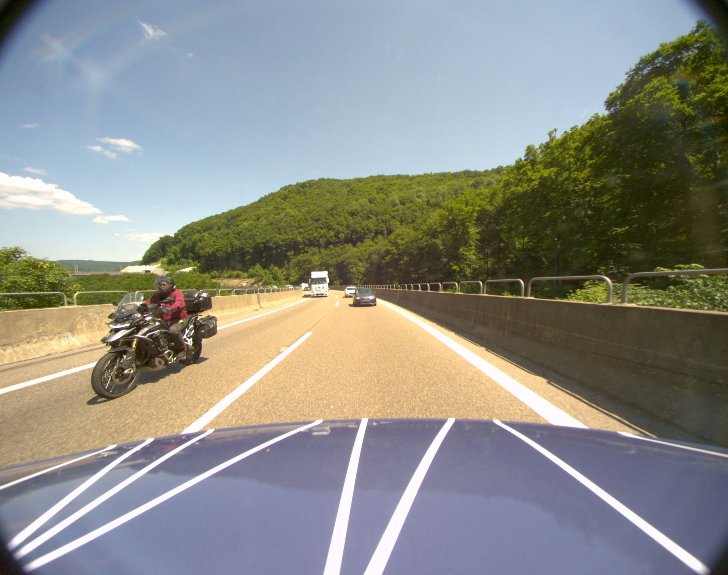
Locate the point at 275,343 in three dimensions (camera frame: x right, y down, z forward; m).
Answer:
(-2.73, 1.70, 7.83)

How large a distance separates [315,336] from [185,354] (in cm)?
407

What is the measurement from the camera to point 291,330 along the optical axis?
33.2 ft

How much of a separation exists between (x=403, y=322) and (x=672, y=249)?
92.4 feet

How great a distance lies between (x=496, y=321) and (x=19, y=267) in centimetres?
1688

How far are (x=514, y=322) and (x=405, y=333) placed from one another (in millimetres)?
3708

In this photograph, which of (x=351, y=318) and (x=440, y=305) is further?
(x=351, y=318)

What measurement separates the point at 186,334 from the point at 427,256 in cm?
7786

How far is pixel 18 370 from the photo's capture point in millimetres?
5691

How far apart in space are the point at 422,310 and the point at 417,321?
2.21m

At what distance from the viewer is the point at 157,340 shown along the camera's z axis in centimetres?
416

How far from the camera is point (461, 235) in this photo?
68.2m

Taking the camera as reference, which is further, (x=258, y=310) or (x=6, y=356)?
(x=258, y=310)

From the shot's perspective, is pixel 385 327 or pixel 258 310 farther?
pixel 258 310

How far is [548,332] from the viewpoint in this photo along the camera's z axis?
174 inches

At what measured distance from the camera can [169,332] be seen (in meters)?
4.52

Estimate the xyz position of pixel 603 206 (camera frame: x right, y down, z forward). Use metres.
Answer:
(29.24, -9.81, 31.34)

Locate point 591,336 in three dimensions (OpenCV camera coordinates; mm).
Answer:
(3189, 685, 3577)

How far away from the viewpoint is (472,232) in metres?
67.7

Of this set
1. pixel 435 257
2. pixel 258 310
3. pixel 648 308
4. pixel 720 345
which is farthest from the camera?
pixel 435 257

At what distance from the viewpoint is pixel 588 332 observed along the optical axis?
363 cm

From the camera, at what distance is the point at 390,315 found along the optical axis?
13730 mm

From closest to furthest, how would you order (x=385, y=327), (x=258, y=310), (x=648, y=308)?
(x=385, y=327), (x=648, y=308), (x=258, y=310)
